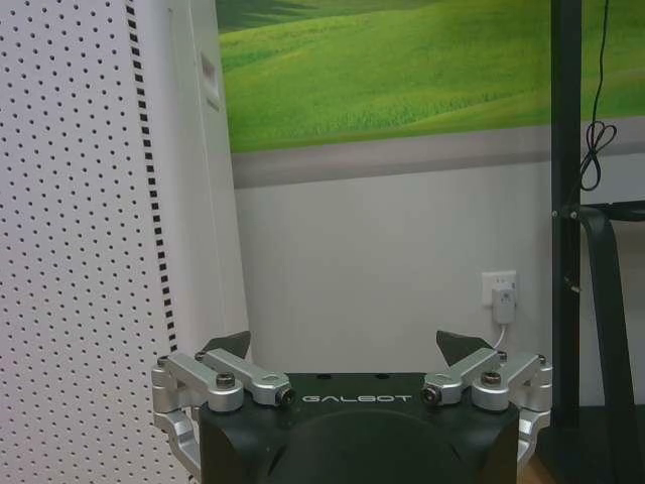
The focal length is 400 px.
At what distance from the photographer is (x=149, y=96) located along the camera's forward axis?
0.44 metres

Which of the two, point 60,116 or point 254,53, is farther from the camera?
point 254,53

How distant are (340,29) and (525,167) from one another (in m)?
0.54

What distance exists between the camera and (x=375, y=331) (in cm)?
100.5

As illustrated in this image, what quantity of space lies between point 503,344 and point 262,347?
0.61 m

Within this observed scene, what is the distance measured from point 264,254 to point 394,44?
23.01 inches

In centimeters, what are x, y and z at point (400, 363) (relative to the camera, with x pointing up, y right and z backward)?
(-29.6, 19.7, -101.2)

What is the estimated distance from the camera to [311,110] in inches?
37.03

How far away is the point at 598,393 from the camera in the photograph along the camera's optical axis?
3.252 feet

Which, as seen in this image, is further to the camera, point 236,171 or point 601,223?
point 236,171

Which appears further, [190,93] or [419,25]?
[419,25]

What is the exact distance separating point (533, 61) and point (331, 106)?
0.48 meters

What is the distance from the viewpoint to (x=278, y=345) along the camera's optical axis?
1024mm

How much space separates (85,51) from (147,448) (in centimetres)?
45.7

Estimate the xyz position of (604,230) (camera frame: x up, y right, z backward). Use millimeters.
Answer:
(32, 513, -716)

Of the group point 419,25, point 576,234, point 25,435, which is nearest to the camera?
point 25,435

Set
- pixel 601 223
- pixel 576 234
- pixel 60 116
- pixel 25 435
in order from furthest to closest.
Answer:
1. pixel 576 234
2. pixel 601 223
3. pixel 25 435
4. pixel 60 116

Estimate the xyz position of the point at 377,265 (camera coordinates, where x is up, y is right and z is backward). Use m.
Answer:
(-0.045, 0.134, -0.983)

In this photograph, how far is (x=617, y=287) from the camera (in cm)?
70.2

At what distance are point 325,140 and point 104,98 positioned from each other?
1.919 feet

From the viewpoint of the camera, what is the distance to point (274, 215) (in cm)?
97.8

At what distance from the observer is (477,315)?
0.99m

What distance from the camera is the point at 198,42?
565 millimetres
